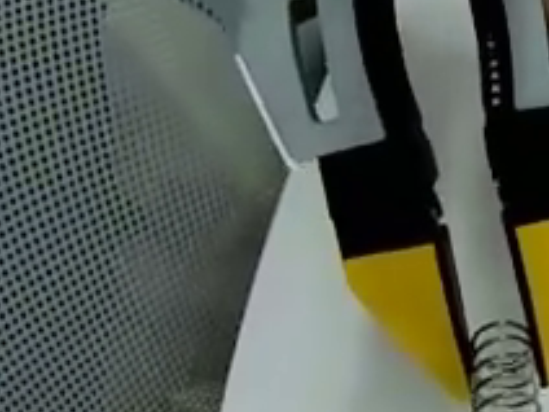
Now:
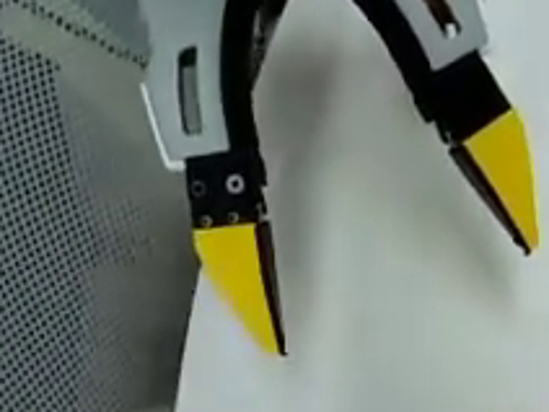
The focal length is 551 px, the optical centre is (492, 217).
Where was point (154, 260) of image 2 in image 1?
[204, 231]
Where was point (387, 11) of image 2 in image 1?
moved
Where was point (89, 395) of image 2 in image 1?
[115, 381]
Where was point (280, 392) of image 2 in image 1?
[348, 407]
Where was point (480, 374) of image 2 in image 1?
out of view
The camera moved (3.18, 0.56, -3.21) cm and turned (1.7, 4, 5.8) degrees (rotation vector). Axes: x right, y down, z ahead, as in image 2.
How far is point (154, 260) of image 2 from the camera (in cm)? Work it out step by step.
Same point in image 1: (204, 231)
Lens distortion: too large to triangulate
Estimated depth: about 26.7 cm
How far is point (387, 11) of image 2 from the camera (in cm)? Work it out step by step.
Same point in image 1: it moved, so can't triangulate
Estimated depth: about 15.5 cm
